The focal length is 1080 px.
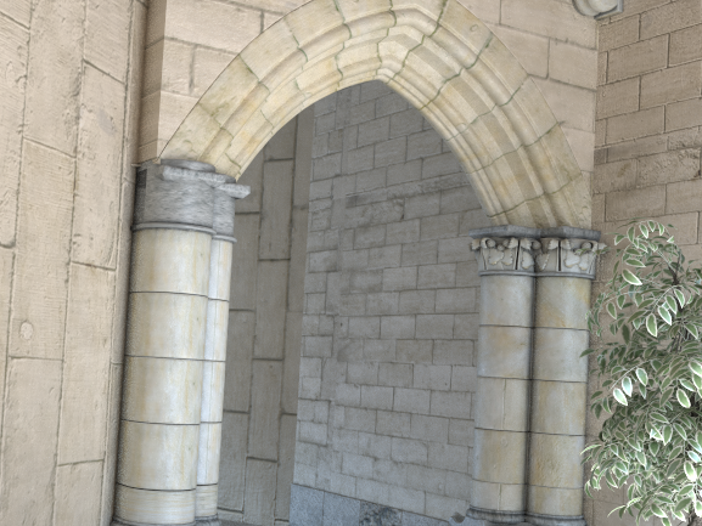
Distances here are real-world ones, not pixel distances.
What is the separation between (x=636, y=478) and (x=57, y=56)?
2.31 meters

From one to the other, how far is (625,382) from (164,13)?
80.6 inches

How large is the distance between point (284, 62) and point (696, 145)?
1.73m

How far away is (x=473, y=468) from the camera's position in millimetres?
4878

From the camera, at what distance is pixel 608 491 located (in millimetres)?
4717

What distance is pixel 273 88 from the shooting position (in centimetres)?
411

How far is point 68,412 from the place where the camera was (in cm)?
353

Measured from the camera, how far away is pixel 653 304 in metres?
3.80

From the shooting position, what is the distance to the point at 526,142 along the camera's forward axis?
4814 millimetres

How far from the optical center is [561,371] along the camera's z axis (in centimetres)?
478

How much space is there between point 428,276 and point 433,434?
0.86m

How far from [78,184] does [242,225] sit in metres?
3.79

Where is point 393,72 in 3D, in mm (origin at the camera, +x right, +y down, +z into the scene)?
(178, -814, 4656)

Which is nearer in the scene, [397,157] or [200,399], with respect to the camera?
[200,399]

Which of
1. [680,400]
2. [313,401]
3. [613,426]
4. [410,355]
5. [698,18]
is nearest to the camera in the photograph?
[680,400]

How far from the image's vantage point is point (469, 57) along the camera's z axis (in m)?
4.63

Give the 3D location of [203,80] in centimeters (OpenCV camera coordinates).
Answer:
(-54, -67, 395)

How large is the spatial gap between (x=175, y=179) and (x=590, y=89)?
7.03 feet

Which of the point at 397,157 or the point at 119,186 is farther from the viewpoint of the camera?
the point at 397,157

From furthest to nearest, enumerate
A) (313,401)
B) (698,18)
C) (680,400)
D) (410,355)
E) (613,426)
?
(313,401) > (410,355) > (698,18) > (613,426) > (680,400)

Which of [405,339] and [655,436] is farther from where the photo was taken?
[405,339]

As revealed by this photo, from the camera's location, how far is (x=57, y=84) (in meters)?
3.43

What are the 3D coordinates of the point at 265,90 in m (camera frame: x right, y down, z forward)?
(-0.32, -0.65, 4.08)
